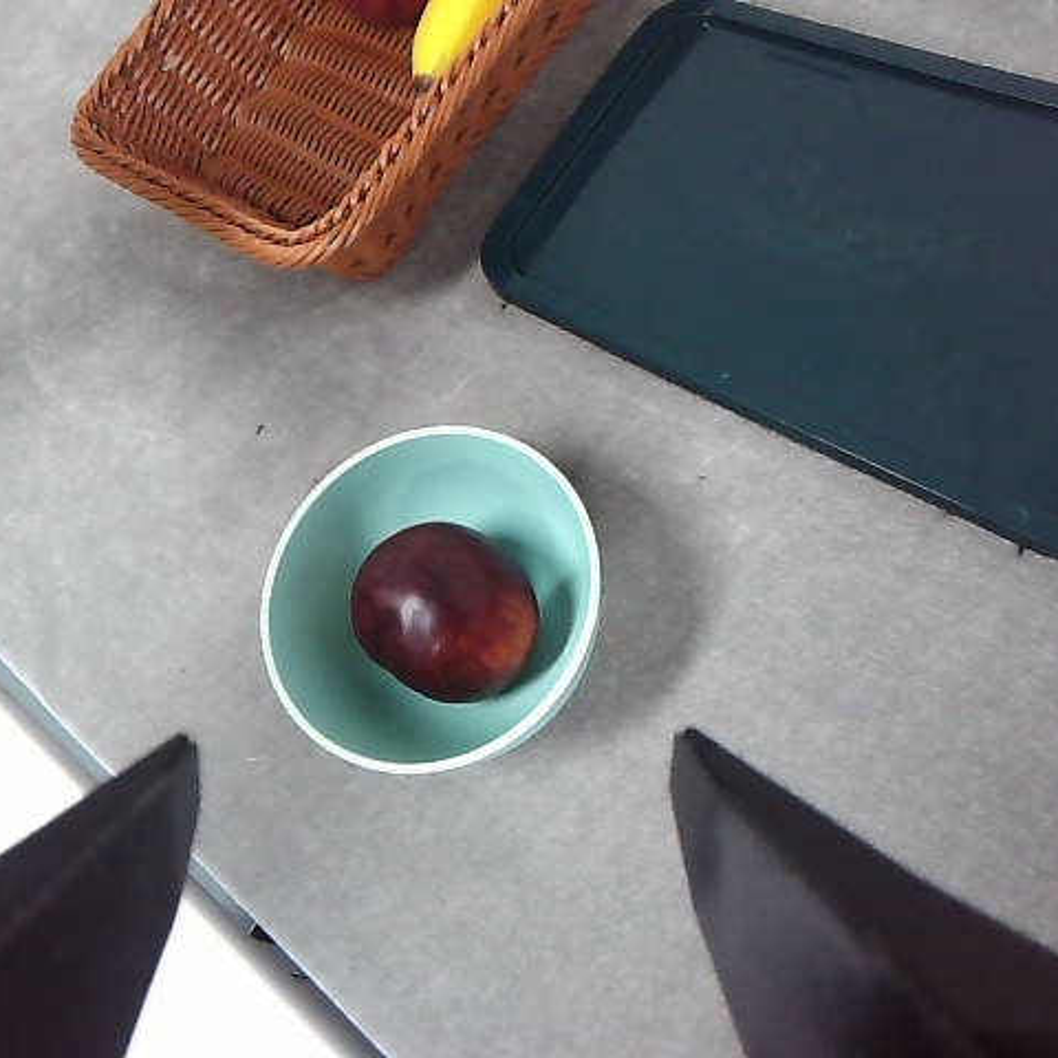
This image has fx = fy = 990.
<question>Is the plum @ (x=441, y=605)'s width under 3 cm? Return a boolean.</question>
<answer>False</answer>
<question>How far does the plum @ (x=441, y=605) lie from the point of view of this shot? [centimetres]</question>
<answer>About 32.1 cm</answer>
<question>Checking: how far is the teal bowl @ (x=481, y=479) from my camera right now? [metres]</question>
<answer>About 0.359 m</answer>
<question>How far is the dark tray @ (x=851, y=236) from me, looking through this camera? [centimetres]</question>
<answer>About 37.2 cm</answer>
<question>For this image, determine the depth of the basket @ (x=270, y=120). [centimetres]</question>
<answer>About 50.4 cm</answer>
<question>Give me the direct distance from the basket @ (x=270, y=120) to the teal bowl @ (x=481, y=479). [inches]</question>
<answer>About 10.2 in</answer>
